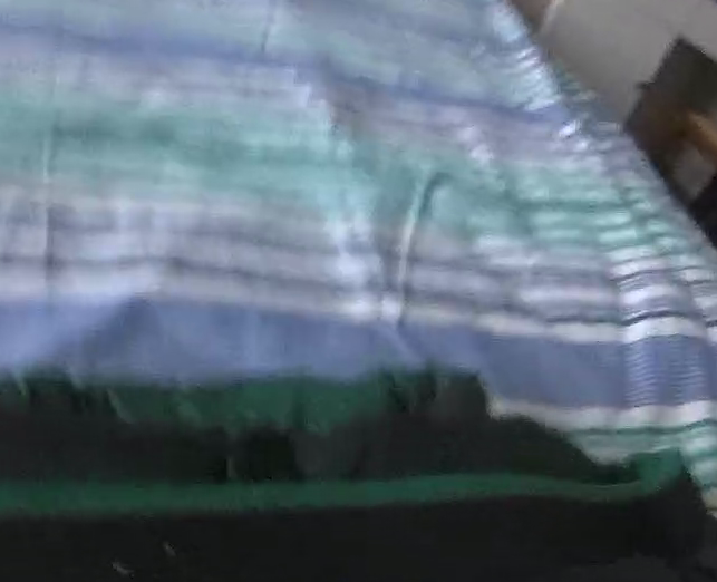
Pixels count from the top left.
Input: How far is the spot at pixel (x=577, y=174) from where the picture was taken? (Unit: mm) No need to be exact. Number only.
Output: 608
Input: How far is the bed at (x=76, y=122) from where the picture was taken? (Unit: mm) No need to be exact. Number only.
Output: 387
Input: How far is the creased striped cotton bedspread at (x=20, y=144) from where the picture was taken? (Unit: mm) No need to be exact. Number only.
Output: 351
Input: How far is the black garment at (x=189, y=568) from where the picture was taken? (Unit: mm) No need to be exact. Number only.
Output: 184
Input: How far is the spot at pixel (x=490, y=290) from where the picture was taken? (Unit: mm) No need to be exact. Number only.
Output: 432
Input: How far is the spot at pixel (x=48, y=569) from where the picture was taken? (Unit: mm) No need to be exact. Number only.
Output: 167
